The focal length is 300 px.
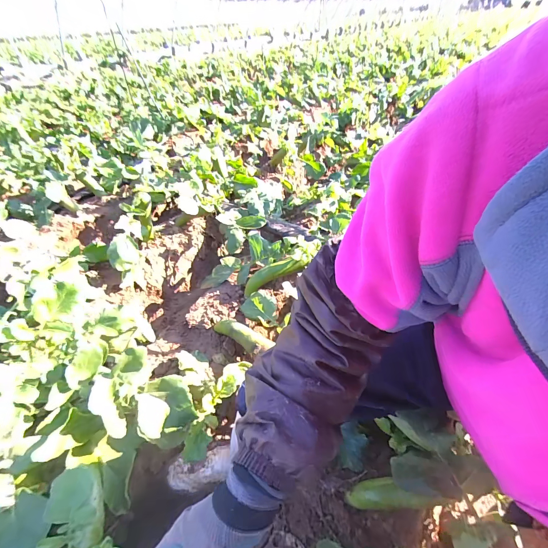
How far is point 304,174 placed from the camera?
154.4cm

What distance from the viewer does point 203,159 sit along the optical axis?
1.218m

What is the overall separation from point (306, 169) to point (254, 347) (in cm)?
108.4

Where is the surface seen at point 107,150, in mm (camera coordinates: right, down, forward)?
(-903, -673, 1646)

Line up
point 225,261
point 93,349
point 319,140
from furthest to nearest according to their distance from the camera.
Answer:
point 319,140, point 225,261, point 93,349

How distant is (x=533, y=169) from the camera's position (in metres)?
0.118

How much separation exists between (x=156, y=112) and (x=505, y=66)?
6.874ft

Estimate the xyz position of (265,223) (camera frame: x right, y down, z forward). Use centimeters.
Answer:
(-3.1, -18.0, 108.5)

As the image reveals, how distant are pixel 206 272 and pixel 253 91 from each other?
164.1cm

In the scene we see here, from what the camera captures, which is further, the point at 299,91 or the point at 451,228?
the point at 299,91

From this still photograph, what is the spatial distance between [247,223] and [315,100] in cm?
162.2

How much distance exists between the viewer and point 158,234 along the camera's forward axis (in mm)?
1150

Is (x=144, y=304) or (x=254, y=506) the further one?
(x=144, y=304)

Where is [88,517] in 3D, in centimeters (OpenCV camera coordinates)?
(-28.3, 37.3, 46.4)

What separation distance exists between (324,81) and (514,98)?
261.0cm

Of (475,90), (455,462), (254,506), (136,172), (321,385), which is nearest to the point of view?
(475,90)

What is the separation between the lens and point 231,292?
92.4 cm

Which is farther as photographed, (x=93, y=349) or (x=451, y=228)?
(x=93, y=349)

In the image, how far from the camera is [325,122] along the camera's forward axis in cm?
171.3

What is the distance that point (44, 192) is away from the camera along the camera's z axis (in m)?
1.279

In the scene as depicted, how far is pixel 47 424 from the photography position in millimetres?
558

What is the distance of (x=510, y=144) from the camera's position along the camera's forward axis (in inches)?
5.53

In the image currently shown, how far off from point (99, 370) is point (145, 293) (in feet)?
1.479
